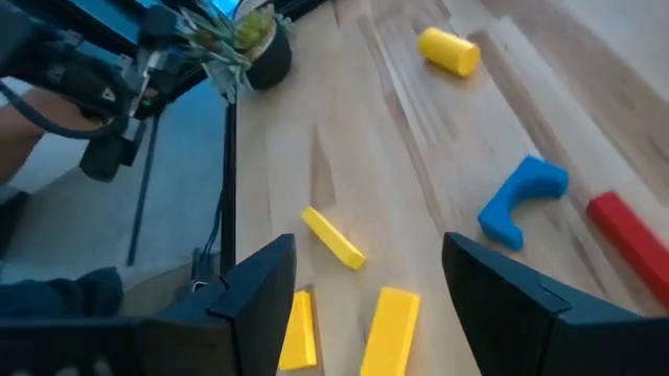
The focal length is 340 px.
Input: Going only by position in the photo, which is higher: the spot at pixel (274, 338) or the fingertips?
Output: the fingertips
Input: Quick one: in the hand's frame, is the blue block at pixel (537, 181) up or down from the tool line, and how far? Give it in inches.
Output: 0.9 down
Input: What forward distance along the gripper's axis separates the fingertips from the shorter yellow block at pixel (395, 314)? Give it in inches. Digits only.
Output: 4.3
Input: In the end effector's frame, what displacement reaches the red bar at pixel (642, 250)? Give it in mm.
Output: 165 to the right, 47 down, 76 forward
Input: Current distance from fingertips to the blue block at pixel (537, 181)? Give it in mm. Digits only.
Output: 183
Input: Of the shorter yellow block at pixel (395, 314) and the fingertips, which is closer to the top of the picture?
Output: the fingertips
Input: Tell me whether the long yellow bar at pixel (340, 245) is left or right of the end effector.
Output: left
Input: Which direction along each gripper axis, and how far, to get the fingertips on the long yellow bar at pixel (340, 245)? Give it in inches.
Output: 0.4 to the left, 3.7 down, 6.3 forward
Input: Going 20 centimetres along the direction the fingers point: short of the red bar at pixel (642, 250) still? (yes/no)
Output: no
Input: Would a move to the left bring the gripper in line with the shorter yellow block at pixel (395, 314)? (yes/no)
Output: no
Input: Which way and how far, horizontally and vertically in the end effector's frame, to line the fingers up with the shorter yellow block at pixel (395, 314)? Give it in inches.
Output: 1.2 to the right, 4.8 down
